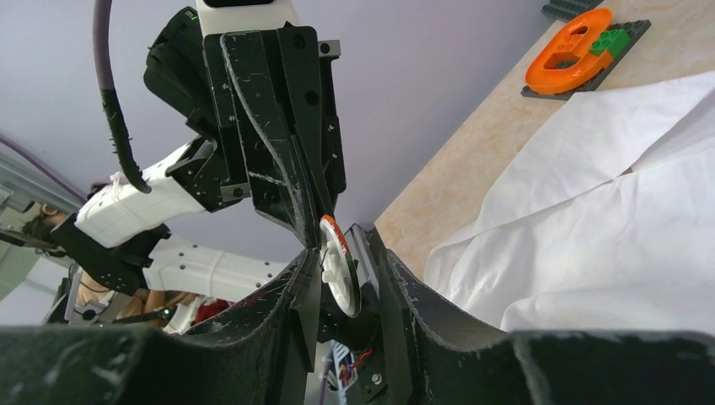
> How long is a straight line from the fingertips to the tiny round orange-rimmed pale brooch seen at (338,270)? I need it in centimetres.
~0.7 cm
